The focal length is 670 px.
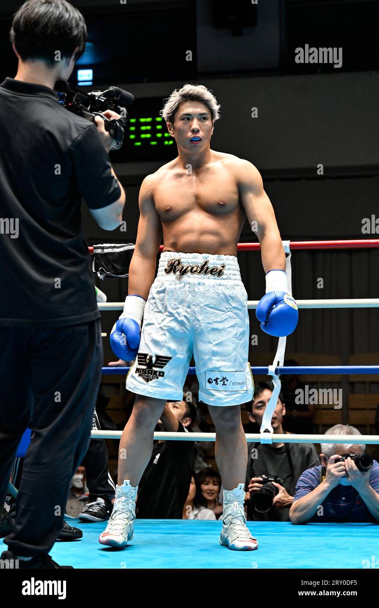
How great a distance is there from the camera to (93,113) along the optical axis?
4.24 feet

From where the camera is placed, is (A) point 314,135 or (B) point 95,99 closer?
(B) point 95,99

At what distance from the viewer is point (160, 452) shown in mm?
2369

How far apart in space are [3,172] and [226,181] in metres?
0.76

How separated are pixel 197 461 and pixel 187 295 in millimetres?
2329

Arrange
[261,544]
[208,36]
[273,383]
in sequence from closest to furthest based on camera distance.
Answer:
[261,544], [273,383], [208,36]

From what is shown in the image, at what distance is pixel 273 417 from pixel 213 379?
3.14 feet

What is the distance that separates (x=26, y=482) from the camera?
1.13 meters

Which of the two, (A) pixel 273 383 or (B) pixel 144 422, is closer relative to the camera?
(B) pixel 144 422

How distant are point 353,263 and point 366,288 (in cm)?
21

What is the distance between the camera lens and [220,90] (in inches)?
187

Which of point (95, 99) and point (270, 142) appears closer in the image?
point (95, 99)

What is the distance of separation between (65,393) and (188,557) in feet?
1.89

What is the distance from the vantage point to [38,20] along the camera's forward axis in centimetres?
117

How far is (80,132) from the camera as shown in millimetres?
1159

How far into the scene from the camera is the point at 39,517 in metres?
1.12

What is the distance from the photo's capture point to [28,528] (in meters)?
1.12

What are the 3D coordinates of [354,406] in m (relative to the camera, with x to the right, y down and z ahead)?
(1.22, 0.76, 4.93)

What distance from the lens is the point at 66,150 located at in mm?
1146

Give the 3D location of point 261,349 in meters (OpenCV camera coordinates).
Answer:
(0.56, 0.36, 5.22)

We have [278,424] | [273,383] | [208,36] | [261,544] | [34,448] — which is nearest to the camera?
[34,448]

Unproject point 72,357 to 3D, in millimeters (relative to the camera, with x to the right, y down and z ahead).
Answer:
(-206, 94, 1172)

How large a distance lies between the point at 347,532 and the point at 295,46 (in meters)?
4.13
